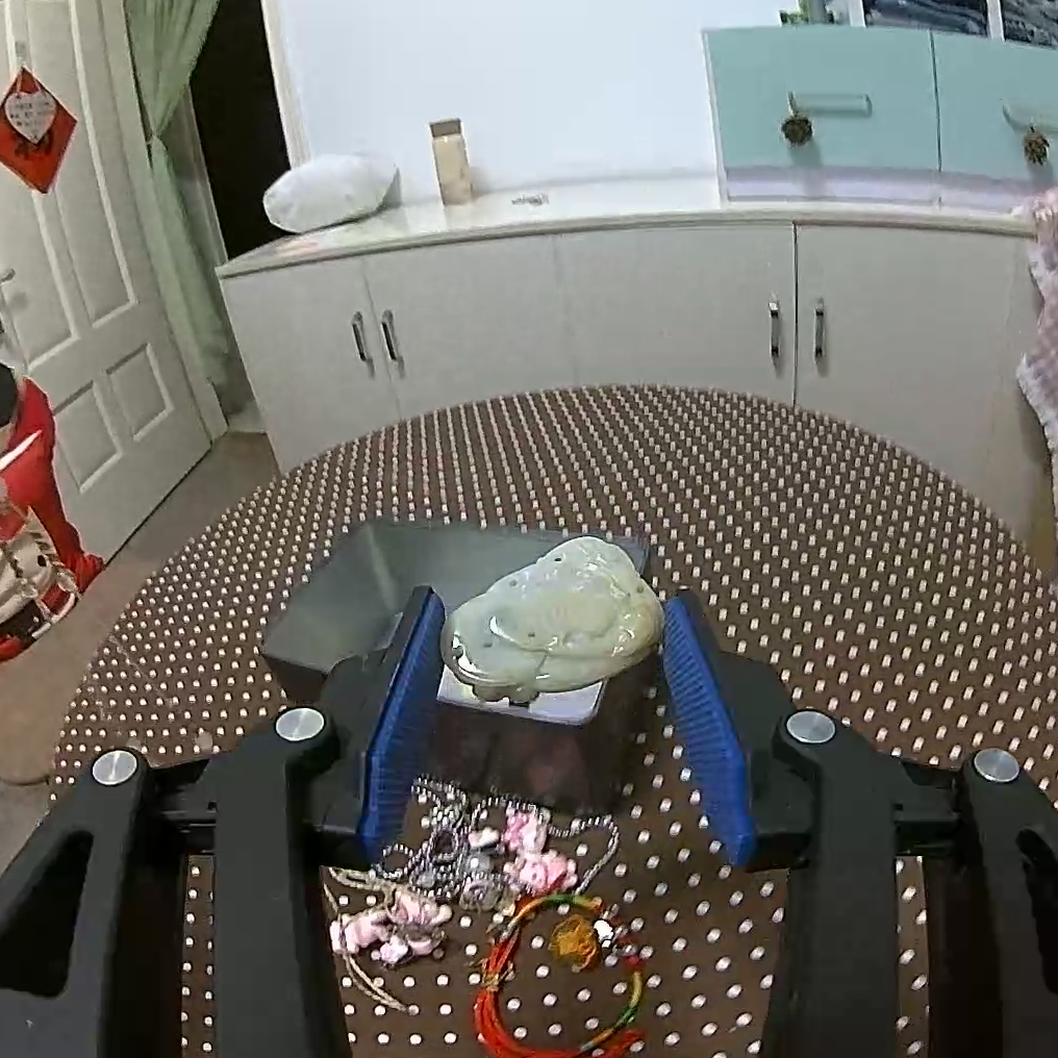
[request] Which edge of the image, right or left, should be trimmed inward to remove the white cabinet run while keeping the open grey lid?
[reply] Right.
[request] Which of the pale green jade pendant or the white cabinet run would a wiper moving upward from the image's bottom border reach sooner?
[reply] The pale green jade pendant.
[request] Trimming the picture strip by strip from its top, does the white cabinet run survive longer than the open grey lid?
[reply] No.
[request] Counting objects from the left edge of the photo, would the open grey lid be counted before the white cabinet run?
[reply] Yes.
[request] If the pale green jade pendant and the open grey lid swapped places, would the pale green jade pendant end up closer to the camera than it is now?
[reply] No.
